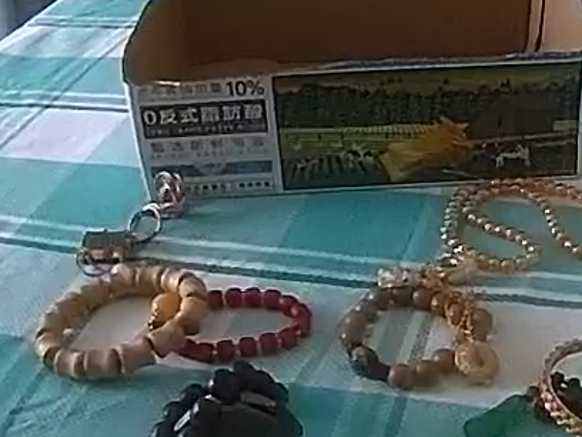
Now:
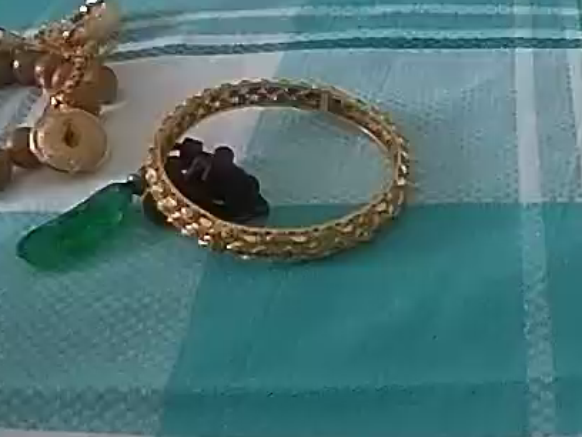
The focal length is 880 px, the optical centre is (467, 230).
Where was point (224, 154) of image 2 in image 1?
[576, 382]
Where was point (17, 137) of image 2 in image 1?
[443, 355]
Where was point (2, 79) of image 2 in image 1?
[402, 301]
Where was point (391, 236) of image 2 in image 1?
out of view
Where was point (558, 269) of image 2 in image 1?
out of view
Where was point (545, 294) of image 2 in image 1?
out of view
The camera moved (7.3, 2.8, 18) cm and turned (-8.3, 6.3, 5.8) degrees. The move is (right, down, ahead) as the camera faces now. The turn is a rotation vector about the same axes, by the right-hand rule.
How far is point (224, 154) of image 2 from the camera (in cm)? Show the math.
In image 1: (576, 382)
Lens distortion: too large to triangulate
Estimated depth: about 22.2 cm
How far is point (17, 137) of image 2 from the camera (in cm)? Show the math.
In image 1: (443, 355)
Lens distortion: too large to triangulate
Estimated depth: about 22.4 cm
